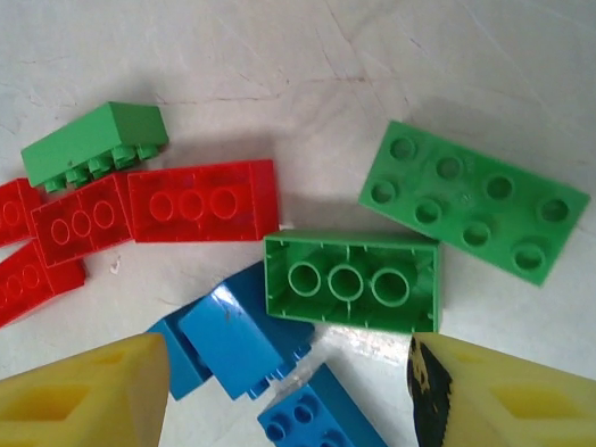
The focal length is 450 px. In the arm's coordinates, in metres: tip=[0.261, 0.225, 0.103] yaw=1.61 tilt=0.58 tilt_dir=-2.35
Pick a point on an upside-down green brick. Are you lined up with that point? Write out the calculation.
Upside-down green brick: at (353, 280)
Spot straight below the gripper: (368, 278)
Error right in the image ≈ -0.007 m
Error up in the image ≈ -0.004 m
Image right, in the arm's axes = (cos(yaw), sin(yaw)) = (cos(1.61), sin(1.61)) = (-0.039, 0.999)
Image up, in the arm's axes = (-sin(yaw), cos(yaw)) = (-0.999, -0.039)
Move = error right · image right + error up · image up = -0.007 · (-0.039, 0.999) + (-0.004) · (-0.999, -0.039) = (0.004, -0.007) m
Goal = tip + move = (0.261, 0.225) + (0.004, -0.007) = (0.265, 0.218) m
Length of the move = √(0.004² + (-0.007)²) = 0.008 m
Lined up (within 0.02 m)? 0.008 < 0.02, so yes
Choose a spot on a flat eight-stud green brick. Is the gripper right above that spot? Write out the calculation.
Flat eight-stud green brick: at (473, 199)
Spot straight below the gripper: (368, 278)
Error right in the image ≈ 0.034 m
Error up in the image ≈ 0.028 m
Image right, in the arm's axes = (cos(yaw), sin(yaw)) = (cos(1.61), sin(1.61)) = (-0.039, 0.999)
Image up, in the arm's axes = (-sin(yaw), cos(yaw)) = (-0.999, -0.039)
Move = error right · image right + error up · image up = 0.034 · (-0.039, 0.999) + 0.028 · (-0.999, -0.039) = (-0.029, 0.033) m
Goal = tip + move = (0.261, 0.225) + (-0.029, 0.033) = (0.232, 0.258) m
Length of the move = √((-0.029)² + 0.033²) = 0.044 m
Lined up (within 0.02 m)? 0.044 ≥ 0.02, so no
